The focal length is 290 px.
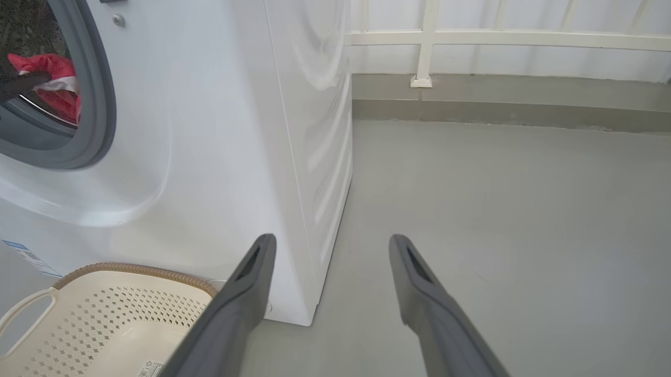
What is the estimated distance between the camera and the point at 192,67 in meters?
0.183

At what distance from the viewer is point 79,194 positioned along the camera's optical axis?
345 mm

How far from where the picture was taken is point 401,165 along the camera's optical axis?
29.55 inches

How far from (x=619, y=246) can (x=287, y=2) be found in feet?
2.236

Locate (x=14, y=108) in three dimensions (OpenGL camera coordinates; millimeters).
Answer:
(-439, 111, -347)

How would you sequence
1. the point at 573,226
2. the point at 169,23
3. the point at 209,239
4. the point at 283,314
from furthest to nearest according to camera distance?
the point at 573,226 → the point at 283,314 → the point at 209,239 → the point at 169,23

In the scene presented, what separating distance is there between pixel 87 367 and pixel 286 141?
0.502 meters

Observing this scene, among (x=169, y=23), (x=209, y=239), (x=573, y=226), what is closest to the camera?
(x=169, y=23)

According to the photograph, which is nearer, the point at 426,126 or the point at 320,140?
the point at 320,140

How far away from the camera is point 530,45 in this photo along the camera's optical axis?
86.0cm

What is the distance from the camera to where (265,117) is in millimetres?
217

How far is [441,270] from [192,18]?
0.509 m

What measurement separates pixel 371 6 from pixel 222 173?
829 mm

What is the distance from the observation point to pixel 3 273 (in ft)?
1.861

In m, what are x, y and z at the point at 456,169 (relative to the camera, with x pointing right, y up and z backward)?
(0.299, 0.047, -0.726)

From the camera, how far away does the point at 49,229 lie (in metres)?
0.389

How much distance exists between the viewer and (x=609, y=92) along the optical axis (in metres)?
0.867

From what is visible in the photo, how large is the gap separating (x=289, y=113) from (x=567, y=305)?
51.8 centimetres

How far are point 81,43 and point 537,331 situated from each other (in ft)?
2.077

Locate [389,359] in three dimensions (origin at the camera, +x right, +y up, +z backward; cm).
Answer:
(7.7, -24.7, -40.6)

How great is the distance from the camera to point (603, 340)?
40.5 centimetres

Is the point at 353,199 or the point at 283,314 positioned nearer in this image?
the point at 283,314

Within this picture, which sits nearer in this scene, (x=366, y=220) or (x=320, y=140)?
(x=320, y=140)
